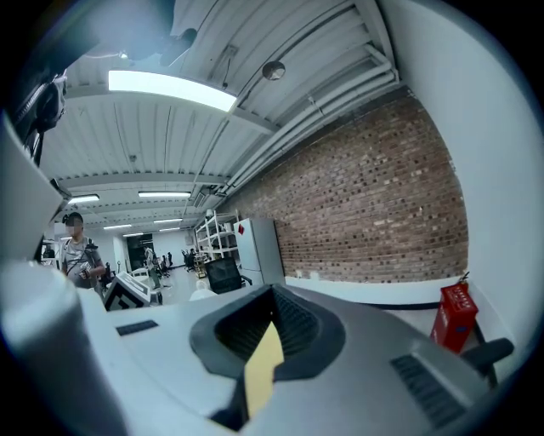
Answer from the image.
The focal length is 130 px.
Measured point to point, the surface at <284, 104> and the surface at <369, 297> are 271.4 cm apart.
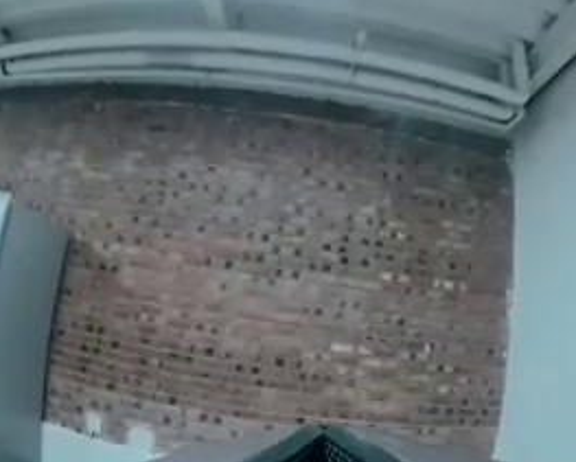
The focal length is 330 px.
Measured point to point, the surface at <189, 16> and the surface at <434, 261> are 203.2 cm apart.
